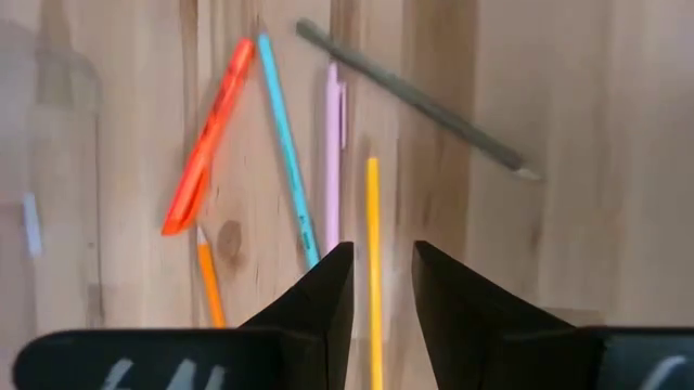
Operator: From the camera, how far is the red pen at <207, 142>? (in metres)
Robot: 0.225
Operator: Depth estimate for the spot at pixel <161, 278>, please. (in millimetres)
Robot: 247
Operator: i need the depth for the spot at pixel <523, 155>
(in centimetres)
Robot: 20.7
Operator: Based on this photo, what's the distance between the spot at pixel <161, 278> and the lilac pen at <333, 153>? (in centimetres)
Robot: 15.2
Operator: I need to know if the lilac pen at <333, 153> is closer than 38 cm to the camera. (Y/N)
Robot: Y.
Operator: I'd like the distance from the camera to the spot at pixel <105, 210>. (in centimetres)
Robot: 24.8
